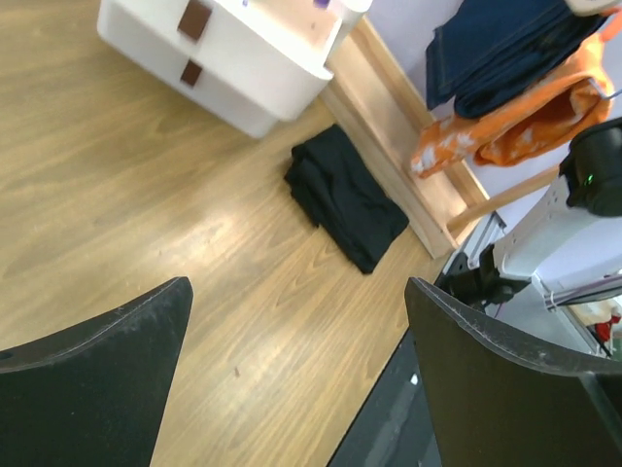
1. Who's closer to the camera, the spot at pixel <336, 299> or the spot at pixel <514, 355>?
spot at pixel <514, 355>
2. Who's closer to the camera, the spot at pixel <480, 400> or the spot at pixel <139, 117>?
spot at pixel <480, 400>
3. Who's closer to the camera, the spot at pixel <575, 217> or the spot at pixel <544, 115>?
spot at pixel <575, 217>
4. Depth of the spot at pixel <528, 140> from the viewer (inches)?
24.6
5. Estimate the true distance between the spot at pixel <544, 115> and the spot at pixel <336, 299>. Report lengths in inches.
16.9
